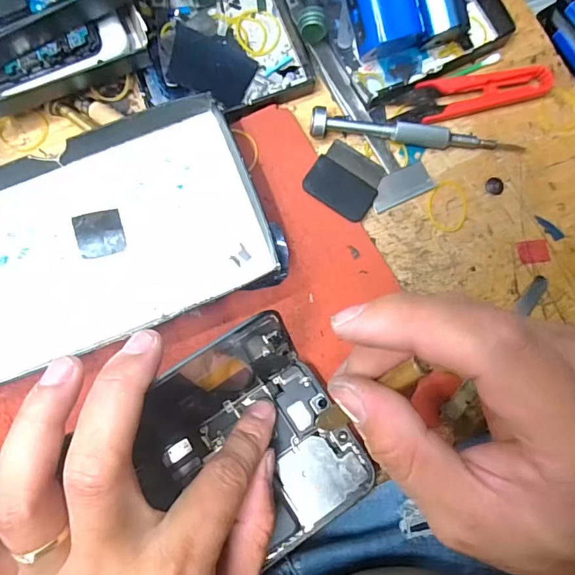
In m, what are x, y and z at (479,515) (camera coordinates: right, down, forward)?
(0.062, 0.074, 0.148)

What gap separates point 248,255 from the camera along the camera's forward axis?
0.804ft

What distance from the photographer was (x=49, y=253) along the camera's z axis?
9.62 inches

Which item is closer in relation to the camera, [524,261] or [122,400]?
[122,400]

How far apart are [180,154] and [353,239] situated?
0.353 ft

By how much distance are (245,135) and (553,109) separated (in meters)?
0.19

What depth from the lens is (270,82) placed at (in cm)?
27.4

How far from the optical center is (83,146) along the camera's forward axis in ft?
0.80

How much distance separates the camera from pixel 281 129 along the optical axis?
26.6cm

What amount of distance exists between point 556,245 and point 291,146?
0.546 ft

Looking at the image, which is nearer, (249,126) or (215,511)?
(215,511)

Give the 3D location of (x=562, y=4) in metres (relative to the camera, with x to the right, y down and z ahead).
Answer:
(0.179, -0.184, 0.296)

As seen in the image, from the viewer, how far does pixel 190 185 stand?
0.25 metres

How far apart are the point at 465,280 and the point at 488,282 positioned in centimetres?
1.4

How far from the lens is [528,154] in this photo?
0.28 metres

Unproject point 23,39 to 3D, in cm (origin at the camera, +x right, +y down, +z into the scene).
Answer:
(-13.3, -12.5, 22.9)

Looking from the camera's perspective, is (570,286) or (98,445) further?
(570,286)

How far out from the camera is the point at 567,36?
296 millimetres

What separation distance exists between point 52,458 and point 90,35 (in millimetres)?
209

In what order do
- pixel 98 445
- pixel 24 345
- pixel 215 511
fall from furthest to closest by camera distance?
pixel 24 345 → pixel 215 511 → pixel 98 445

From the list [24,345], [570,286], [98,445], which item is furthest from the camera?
[570,286]

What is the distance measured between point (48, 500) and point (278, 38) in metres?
0.27

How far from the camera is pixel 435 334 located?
0.12m
